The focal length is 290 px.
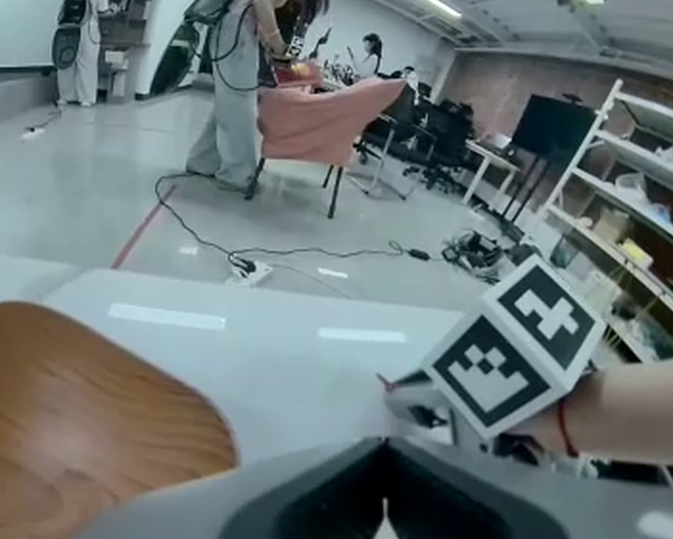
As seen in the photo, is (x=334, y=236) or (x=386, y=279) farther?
(x=334, y=236)

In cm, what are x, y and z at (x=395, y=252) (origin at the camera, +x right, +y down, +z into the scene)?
(33.6, -10.1, 161.7)

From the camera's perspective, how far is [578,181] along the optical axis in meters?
2.457

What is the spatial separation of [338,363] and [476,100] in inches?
219.59

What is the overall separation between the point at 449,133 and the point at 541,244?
1869mm

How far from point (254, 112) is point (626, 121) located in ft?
11.549

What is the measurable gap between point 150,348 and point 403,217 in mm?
2076

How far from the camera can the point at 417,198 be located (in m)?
2.796

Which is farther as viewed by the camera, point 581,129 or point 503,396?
point 581,129

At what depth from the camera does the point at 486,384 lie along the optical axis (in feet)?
0.434

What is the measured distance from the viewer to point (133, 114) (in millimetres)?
2481

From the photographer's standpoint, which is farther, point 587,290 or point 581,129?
point 581,129

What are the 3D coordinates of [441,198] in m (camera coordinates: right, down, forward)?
(1.204, -0.843, 3.170)

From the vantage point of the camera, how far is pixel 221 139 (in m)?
1.519

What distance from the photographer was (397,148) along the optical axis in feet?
7.264

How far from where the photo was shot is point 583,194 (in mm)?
2386

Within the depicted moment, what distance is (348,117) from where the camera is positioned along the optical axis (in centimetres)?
143.9

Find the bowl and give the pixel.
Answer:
(25, 438)
